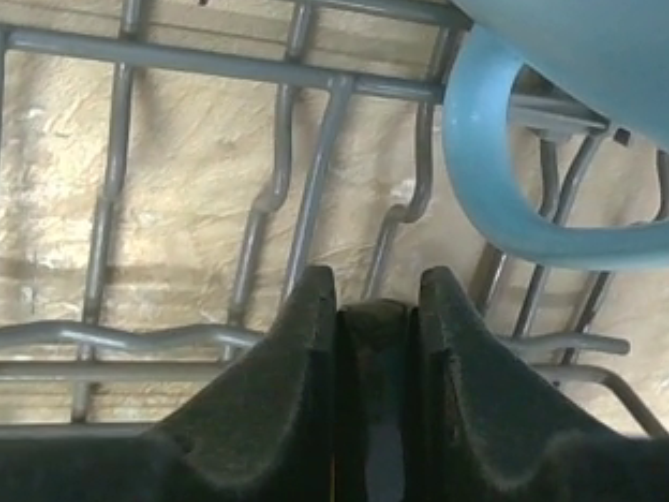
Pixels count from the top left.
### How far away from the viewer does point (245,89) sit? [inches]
6.2 in

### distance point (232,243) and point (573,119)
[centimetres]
7.4 cm

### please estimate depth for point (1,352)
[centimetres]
17.4 cm

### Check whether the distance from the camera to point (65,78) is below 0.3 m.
Yes

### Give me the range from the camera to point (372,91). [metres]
0.159 m

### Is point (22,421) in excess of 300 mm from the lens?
No

